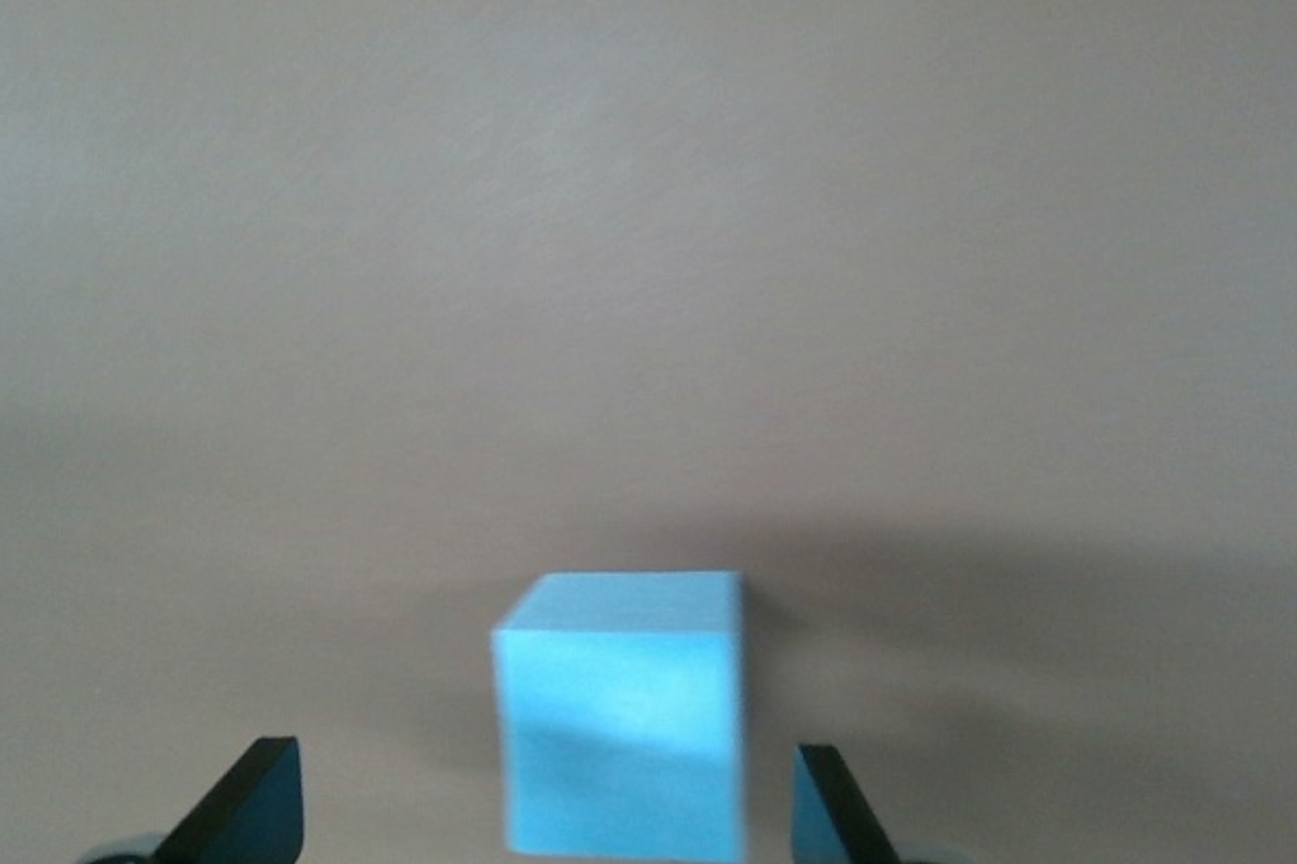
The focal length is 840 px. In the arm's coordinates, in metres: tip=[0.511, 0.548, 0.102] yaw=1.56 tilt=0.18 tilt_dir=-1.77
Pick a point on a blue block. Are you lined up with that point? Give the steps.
Blue block: pixel (626, 745)
Spot straight below the gripper: (593, 687)
Offset right in the picture ≈ 0.008 m
Offset up in the picture ≈ -0.015 m
Picture right, in the arm's axes = (cos(yaw), sin(yaw)) = (cos(1.56), sin(1.56)) = (0.011, 1.000)
Picture up, in the arm's axes = (-sin(yaw), cos(yaw)) = (-1.000, 0.011)
Move = offset right · picture right + offset up · picture up = 0.008 · (0.011, 1.000) + (-0.015) · (-1.000, 0.011) = (0.015, 0.008) m
Target = tip + move = (0.511, 0.548) + (0.015, 0.008) = (0.526, 0.556) m
Length of the move = √(0.015² + 0.008²) = 0.017 m
Lined up (within 0.02 m)? 0.017 < 0.02, so yes
